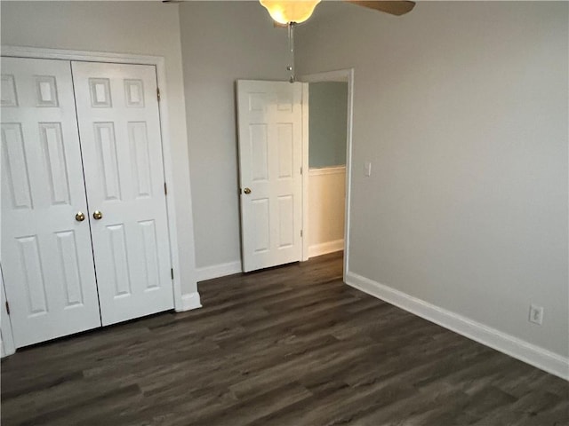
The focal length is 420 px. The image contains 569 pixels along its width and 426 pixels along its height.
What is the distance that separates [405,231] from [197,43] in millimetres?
2513

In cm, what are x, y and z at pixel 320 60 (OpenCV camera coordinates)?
(35, -149, 407)

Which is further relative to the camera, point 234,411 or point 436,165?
point 436,165

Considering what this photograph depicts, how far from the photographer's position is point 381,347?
2938mm

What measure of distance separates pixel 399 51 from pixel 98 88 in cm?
227

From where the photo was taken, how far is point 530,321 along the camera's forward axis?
270cm

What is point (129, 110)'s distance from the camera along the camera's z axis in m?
3.03

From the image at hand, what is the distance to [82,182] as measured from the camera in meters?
2.95

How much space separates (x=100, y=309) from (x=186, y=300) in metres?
0.68

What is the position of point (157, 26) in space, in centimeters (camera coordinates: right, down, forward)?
(-93, -138, 305)

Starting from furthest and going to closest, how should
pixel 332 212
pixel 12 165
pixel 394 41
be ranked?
pixel 332 212
pixel 394 41
pixel 12 165

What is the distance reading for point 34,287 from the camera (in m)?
2.91

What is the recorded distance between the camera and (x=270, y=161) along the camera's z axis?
4.28m

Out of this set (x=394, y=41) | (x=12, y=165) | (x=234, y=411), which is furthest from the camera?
(x=394, y=41)

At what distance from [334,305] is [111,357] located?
1810 mm

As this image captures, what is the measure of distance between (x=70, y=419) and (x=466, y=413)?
7.07 feet

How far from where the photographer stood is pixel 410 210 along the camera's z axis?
3.38 metres

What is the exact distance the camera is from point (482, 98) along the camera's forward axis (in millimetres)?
2750

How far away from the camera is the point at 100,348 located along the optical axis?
9.77ft

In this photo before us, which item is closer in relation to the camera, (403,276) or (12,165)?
(12,165)

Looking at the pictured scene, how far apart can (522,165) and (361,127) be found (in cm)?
144

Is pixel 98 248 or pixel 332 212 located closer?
pixel 98 248

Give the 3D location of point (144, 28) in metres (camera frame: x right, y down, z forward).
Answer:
(-1.01, -1.33, 3.00)
